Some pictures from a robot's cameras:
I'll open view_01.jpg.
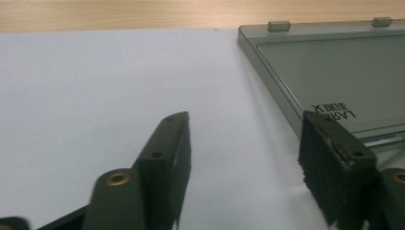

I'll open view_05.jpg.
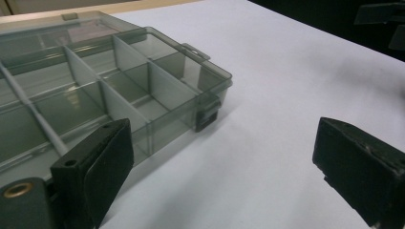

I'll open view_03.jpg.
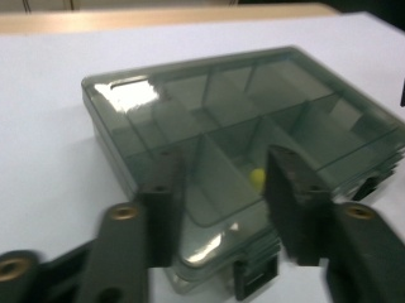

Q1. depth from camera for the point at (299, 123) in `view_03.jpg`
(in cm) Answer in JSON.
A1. {"result_cm": 21.9}

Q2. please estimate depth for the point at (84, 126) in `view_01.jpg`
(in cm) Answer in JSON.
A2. {"result_cm": 16.5}

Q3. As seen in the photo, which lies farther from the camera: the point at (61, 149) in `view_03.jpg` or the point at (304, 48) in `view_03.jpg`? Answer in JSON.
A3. {"result": "point at (304, 48) in `view_03.jpg`"}

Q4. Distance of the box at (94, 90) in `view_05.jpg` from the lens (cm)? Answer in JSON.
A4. {"result_cm": 16.5}

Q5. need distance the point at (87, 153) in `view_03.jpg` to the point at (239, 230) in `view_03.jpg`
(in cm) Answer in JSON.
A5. {"result_cm": 12.1}

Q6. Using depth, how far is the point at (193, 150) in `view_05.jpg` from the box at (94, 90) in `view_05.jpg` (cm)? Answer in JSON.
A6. {"result_cm": 9.4}

